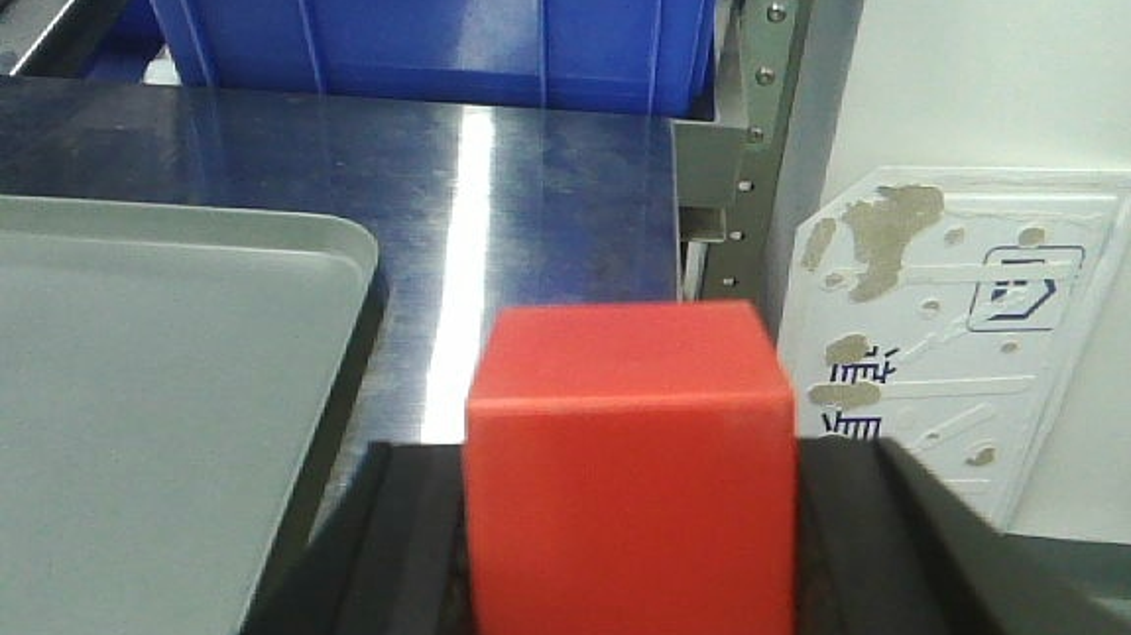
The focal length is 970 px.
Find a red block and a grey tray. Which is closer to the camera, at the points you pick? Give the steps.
Red block: at (632, 451), depth ≈ 9.6 cm
Grey tray: at (178, 335), depth ≈ 39.5 cm
Compare the depths: 9.6 < 39.5
Answer: red block
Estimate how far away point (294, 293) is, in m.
0.419
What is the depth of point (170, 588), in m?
0.306
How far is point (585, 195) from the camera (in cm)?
50.7
